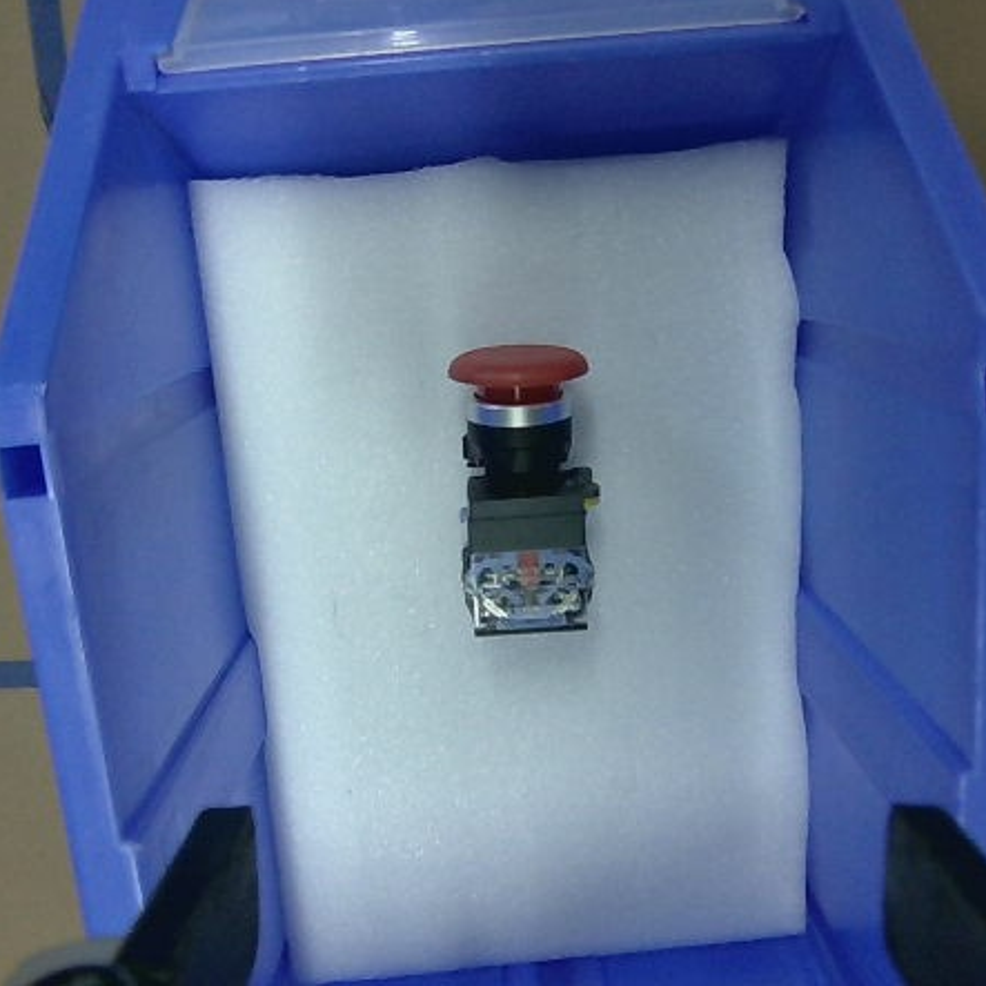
Q1. Measuring distance in pixels from the image's bottom edge, which of the red-capped button at pixel (506, 372) or the white foam is closer?
A1. The white foam

Q2. If this photo were flipped upside down, would the white foam appear below the red-capped button at pixel (506, 372)?
A2. No

